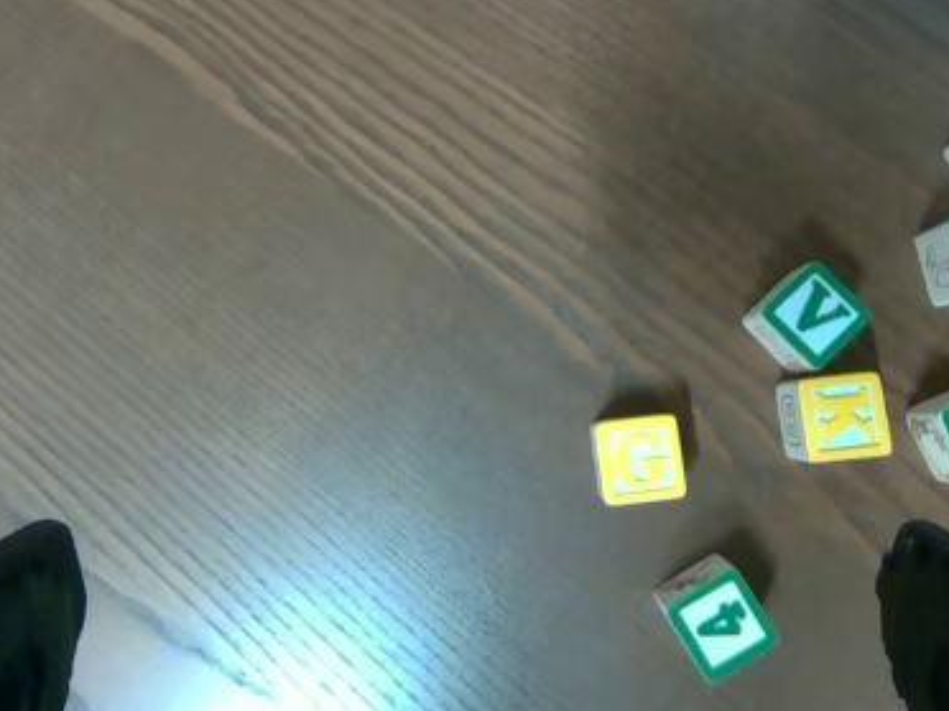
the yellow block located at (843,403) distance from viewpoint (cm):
30.3
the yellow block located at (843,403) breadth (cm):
3.0
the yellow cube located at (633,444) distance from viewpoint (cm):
30.6
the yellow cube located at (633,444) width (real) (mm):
31
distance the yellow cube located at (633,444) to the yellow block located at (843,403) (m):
0.078
